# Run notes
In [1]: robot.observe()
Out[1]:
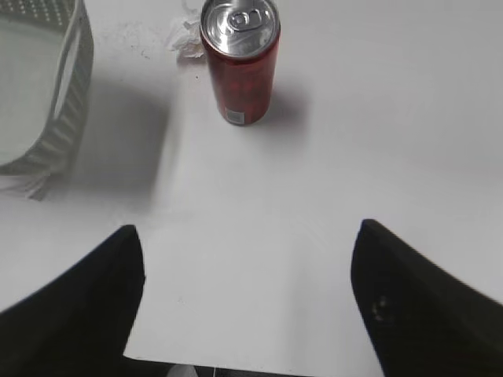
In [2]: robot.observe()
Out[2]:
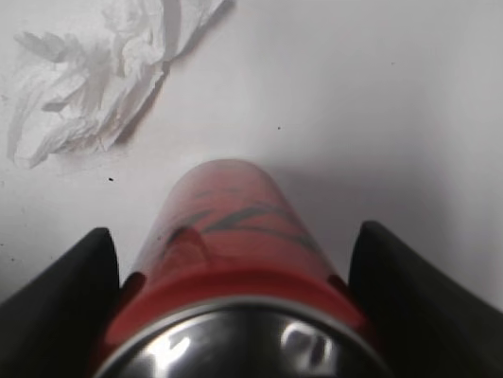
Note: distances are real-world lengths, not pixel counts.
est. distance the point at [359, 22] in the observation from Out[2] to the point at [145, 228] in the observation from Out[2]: 131 mm
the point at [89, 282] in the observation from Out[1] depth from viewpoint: 85 mm
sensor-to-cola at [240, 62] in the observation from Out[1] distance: 262 mm
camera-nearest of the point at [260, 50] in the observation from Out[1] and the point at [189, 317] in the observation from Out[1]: the point at [260, 50] in the observation from Out[1]
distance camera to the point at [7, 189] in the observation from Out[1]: 372 mm
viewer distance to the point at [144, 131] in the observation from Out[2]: 201 mm
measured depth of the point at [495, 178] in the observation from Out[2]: 219 mm
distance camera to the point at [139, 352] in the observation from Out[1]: 360 mm
